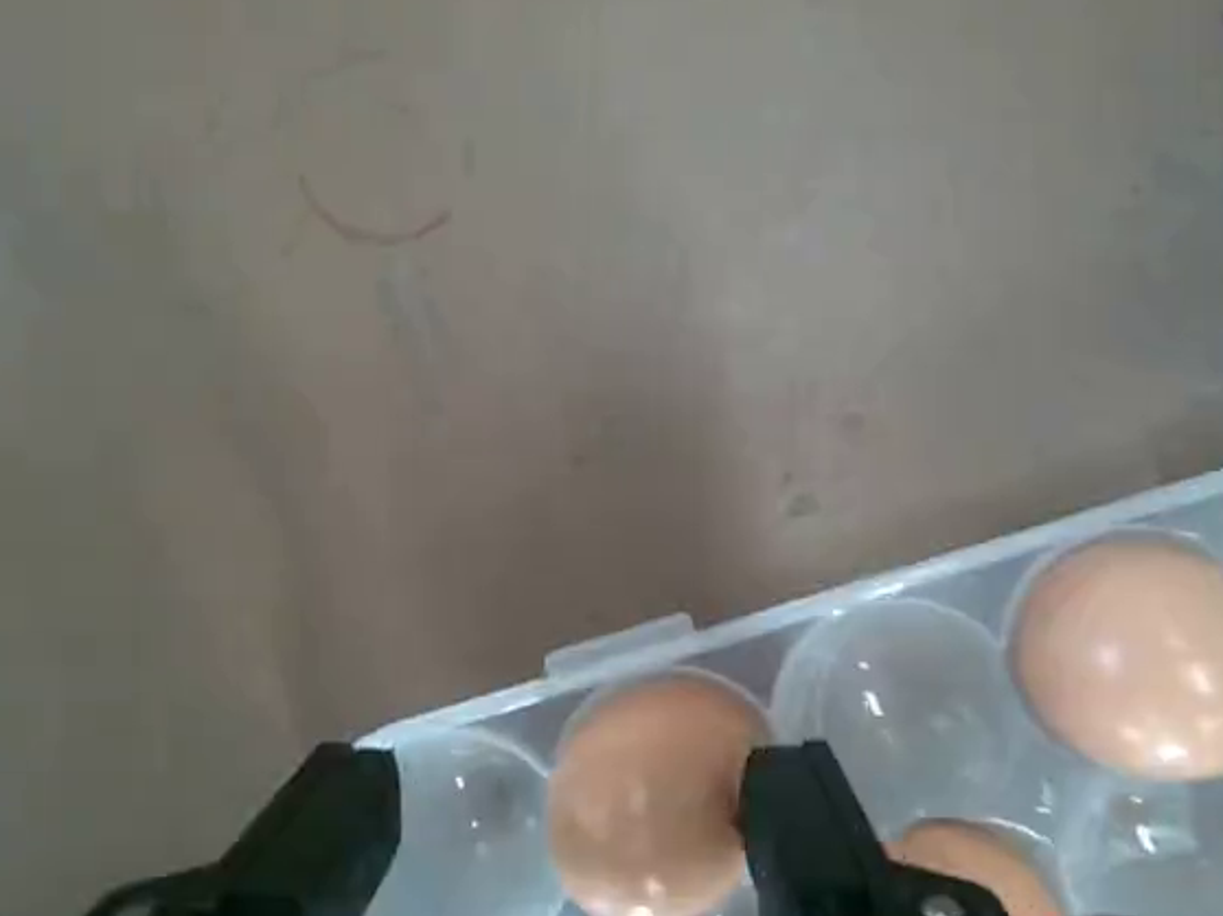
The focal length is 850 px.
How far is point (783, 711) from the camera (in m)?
0.18
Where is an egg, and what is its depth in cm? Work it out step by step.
Location: (1151, 665)
Edge pixels: (1101, 763), (1204, 558)
Size in the image = √((1204 - 1101)² + (763 - 558)²) = 229 px
Physical size ≈ 4.2 cm
Depth = focal length × physical size / size in the image = 850 × 4.2 / 229 = 15.6 cm
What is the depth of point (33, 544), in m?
0.21
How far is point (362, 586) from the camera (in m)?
0.20
